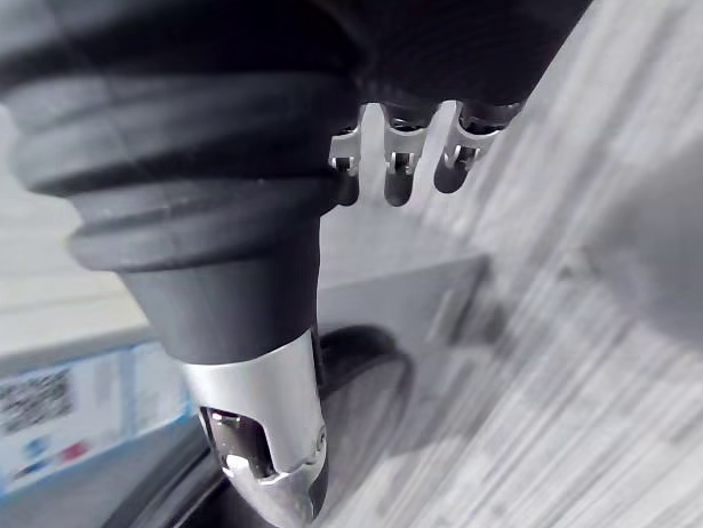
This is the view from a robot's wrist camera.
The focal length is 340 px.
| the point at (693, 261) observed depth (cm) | 47.8 |
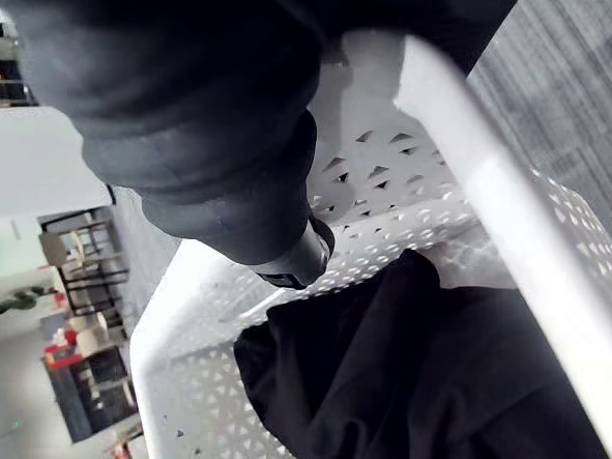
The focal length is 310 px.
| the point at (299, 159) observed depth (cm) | 6.5 |
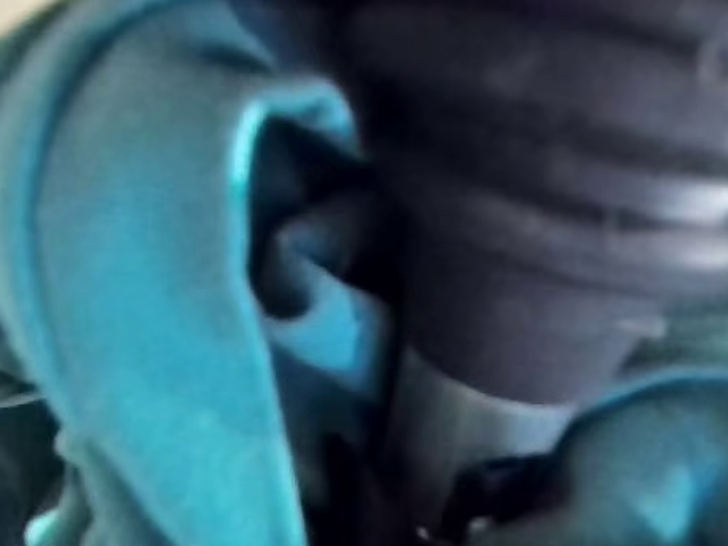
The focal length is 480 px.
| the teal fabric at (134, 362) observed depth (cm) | 5.5 |
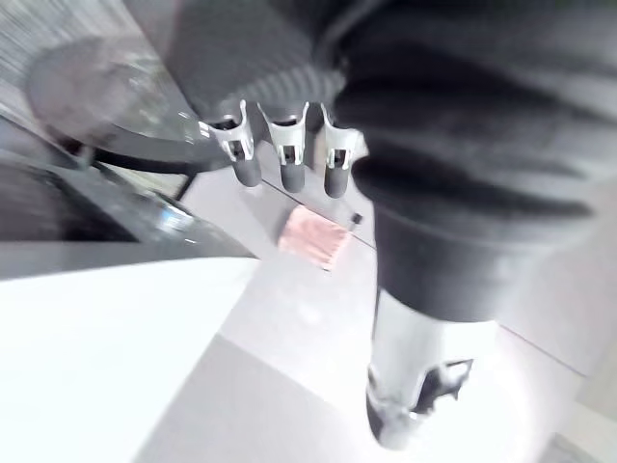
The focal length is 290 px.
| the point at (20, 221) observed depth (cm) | 8.2 |
